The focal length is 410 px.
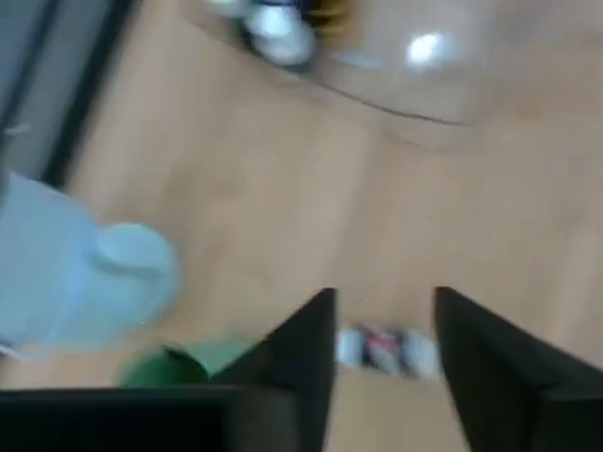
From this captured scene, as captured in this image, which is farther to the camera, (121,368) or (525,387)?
(121,368)

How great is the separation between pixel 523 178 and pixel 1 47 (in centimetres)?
56.9

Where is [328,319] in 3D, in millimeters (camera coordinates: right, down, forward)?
(6, 20, 88)

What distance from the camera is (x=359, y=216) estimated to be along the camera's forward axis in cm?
37.5

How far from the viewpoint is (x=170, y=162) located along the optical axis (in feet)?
1.40

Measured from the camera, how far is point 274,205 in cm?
39.7

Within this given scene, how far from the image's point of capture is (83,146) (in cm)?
45.4

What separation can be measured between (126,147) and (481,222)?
0.36m

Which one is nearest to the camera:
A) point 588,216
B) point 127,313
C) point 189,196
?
point 588,216

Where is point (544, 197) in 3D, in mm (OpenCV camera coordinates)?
(213, -25, 335)

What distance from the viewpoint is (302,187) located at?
1.283 feet

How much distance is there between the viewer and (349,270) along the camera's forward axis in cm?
37.3

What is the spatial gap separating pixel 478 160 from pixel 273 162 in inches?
7.54

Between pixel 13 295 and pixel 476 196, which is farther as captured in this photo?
pixel 476 196

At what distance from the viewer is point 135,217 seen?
1.417ft

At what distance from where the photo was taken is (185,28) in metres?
0.43

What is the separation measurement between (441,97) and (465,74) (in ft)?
0.10
